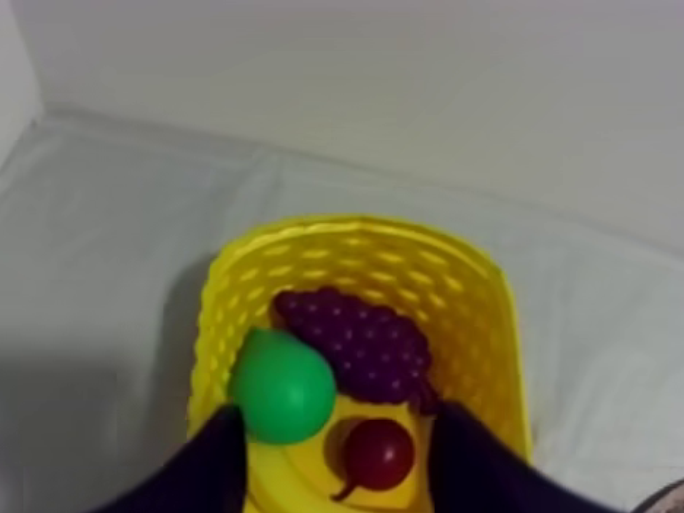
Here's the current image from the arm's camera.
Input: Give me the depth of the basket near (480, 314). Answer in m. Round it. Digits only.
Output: 0.38
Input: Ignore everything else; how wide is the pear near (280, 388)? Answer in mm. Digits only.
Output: 69
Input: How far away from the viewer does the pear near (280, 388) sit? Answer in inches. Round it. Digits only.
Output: 14
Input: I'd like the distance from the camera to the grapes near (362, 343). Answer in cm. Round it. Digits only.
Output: 39
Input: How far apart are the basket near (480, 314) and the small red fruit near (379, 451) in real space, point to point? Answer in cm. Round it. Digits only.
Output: 12
